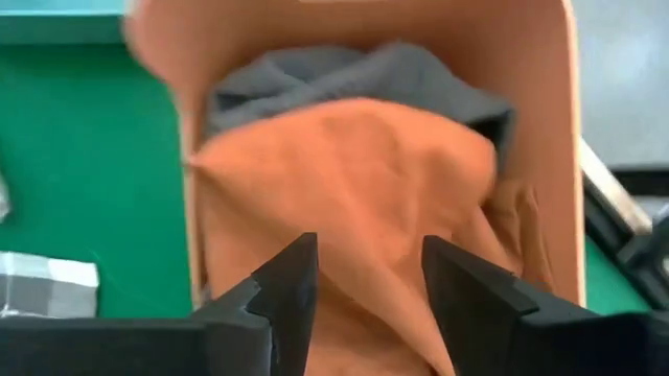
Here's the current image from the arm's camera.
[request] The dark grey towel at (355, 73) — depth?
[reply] The dark grey towel at (355, 73) sits about 0.179 m away.
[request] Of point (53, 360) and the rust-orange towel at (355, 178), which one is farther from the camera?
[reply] The rust-orange towel at (355, 178).
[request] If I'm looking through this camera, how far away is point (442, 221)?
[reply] Roughly 0.161 m.
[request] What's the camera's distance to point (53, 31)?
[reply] 0.217 m.
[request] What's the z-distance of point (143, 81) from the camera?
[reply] Approximately 0.261 m.
